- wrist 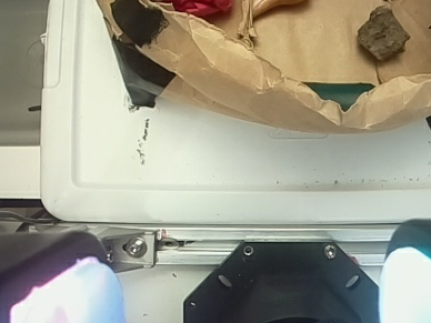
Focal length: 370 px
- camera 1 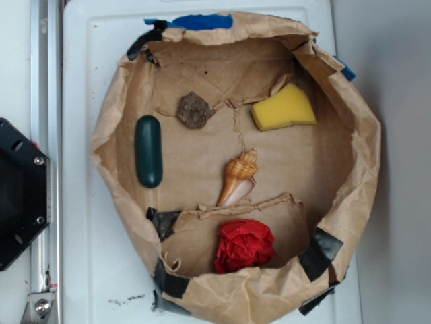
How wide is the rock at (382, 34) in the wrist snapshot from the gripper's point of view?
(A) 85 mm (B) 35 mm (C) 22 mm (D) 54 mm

B

